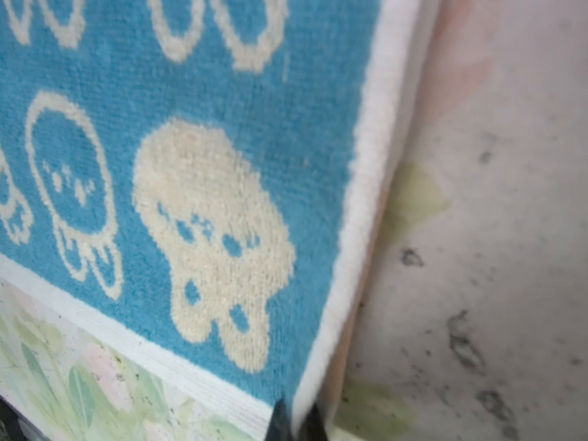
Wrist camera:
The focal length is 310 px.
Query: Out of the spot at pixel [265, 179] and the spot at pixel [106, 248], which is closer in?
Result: spot at pixel [265, 179]
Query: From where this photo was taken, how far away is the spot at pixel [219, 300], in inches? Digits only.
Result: 3.7
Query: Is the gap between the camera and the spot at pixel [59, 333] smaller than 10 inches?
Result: Yes
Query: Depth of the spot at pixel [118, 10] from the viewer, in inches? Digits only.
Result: 3.1
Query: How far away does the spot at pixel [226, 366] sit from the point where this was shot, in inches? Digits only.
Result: 4.0
